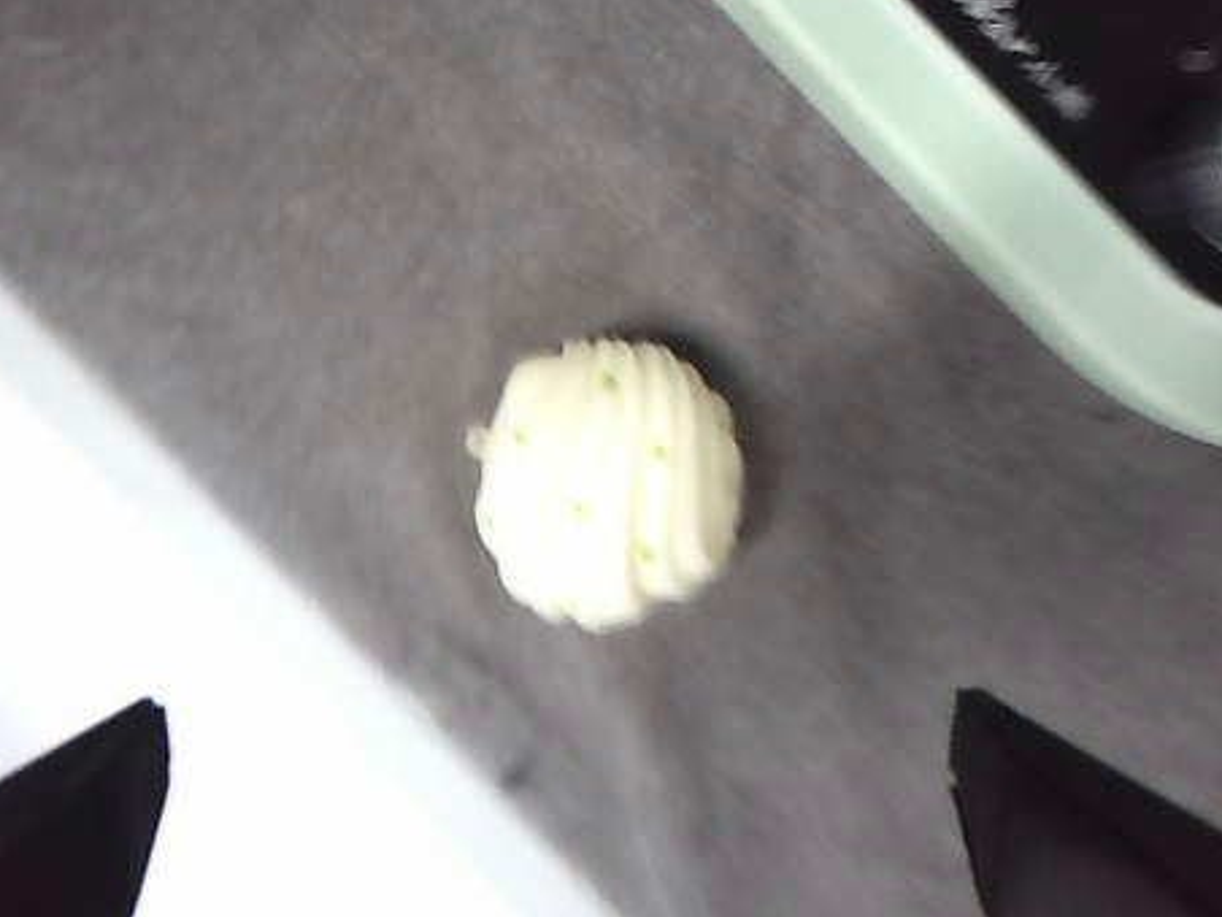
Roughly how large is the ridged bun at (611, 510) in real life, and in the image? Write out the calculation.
Physical size ≈ 5.8 cm
Edges: (591, 342), (625, 626)
Size in the image = √((625 − 591)² + (626 − 342)²) = 286 px
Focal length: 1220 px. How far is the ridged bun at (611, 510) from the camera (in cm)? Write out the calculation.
Distance from the camera = focal length × physical size / size in the image = 1220 × 5.8 / 286 = 24.7 cm
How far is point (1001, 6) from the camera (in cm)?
19.3
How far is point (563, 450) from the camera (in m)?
0.238
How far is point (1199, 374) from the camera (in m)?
0.195
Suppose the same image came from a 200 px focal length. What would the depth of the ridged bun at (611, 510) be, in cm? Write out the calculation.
Distance from the camera = focal length × physical size / size in the image = 200 × 5.8 / 286 = 4.1 cm
